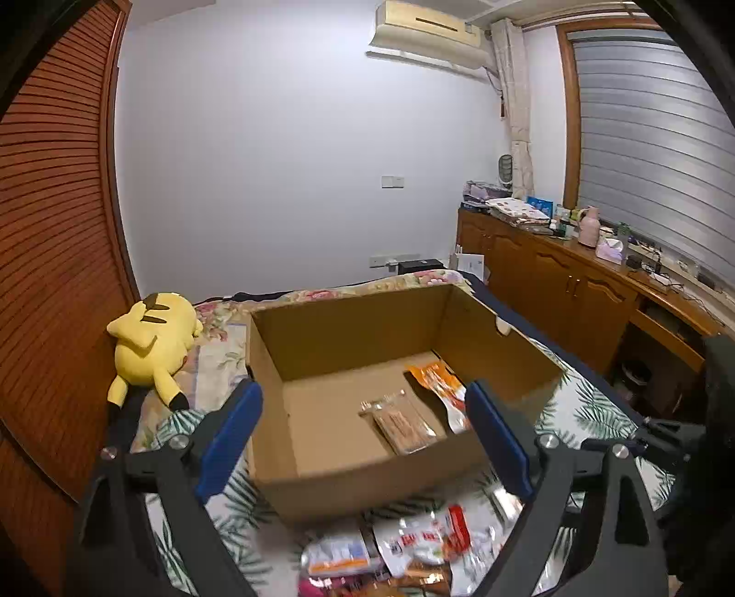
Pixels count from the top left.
I'm wondering how far the spot at (x=348, y=137) is from the yellow plush toy seen at (x=147, y=345).
1.7 metres.
Which one is closer to the lens, the orange packet seen at (x=440, y=383) or the open cardboard box seen at (x=348, y=478), in this image?
The open cardboard box.
Which sits closer to the camera, the wooden cabinet seen at (x=578, y=294) or the yellow plush toy seen at (x=147, y=345), in this frame?
The yellow plush toy.
What's the distance to the spot at (x=508, y=92) from the camera position?
1.4 metres.
How far would I have to move to get from the wooden cabinet seen at (x=578, y=294) to the open cardboard box seen at (x=348, y=478) in a straight line?
1.6 metres.
